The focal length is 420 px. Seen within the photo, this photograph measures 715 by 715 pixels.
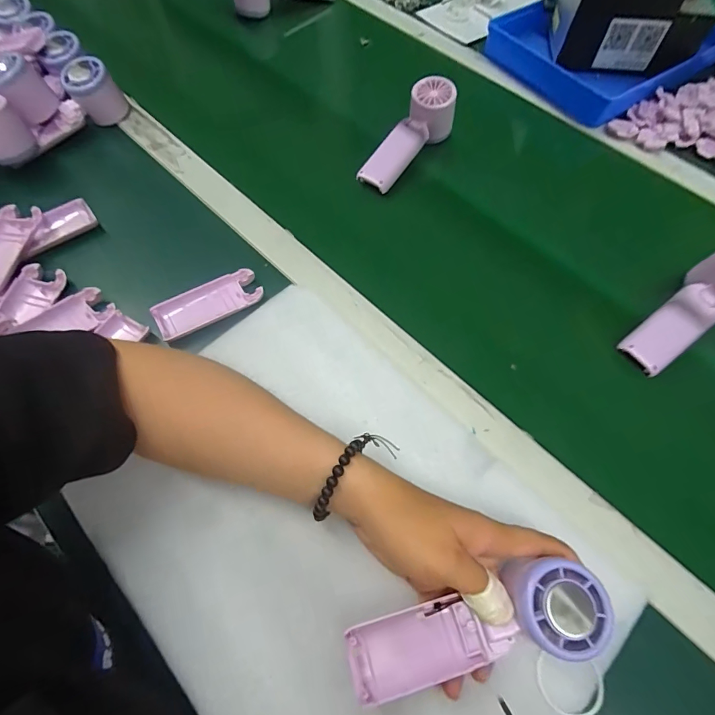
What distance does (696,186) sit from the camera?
20.50 inches

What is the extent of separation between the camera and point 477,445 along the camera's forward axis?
1.201ft

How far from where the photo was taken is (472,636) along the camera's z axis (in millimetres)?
276

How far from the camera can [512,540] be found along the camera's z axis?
0.278 m

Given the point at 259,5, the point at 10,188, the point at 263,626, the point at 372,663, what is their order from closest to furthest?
the point at 372,663
the point at 263,626
the point at 10,188
the point at 259,5

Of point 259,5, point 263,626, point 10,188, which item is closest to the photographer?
point 263,626

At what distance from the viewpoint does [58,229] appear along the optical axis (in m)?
0.458

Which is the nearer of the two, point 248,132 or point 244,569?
point 244,569

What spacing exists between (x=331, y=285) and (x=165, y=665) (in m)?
0.337

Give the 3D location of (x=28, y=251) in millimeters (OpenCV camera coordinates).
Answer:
(-346, -112, 443)

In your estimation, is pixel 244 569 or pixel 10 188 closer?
pixel 244 569

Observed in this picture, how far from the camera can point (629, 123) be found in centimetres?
56.2

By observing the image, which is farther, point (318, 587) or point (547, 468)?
point (547, 468)

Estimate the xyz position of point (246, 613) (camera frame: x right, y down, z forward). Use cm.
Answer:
(-8.1, 18.8, 30.8)

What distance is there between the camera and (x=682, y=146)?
55.1 centimetres

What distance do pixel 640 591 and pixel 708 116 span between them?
60.7 centimetres

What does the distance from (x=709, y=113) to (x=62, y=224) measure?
2.701 feet

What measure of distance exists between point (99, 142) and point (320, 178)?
0.936 metres

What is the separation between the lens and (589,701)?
0.281 meters

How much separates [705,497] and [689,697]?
360 millimetres

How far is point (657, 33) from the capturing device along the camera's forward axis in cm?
56.7

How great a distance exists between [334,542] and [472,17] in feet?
2.640

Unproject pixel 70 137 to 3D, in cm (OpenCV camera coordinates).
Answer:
(-36.3, -27.9, 53.1)
